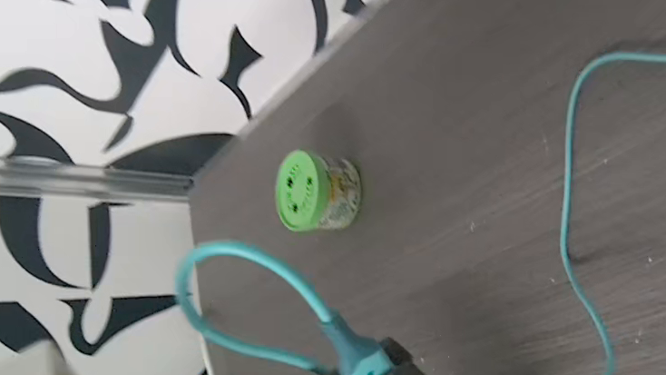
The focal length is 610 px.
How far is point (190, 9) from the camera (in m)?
0.57
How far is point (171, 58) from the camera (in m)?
0.63
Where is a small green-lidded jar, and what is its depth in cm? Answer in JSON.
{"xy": [316, 181], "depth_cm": 52.1}
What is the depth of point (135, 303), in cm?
81.2
